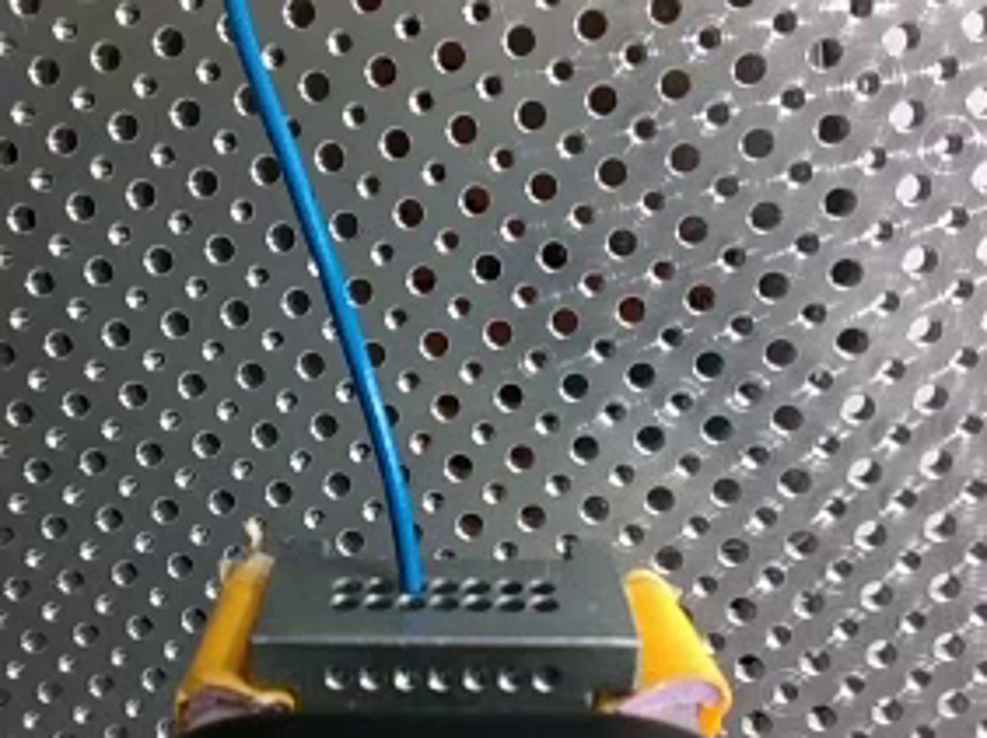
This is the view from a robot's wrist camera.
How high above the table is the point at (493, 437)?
0.0 centimetres
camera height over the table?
31.8 centimetres
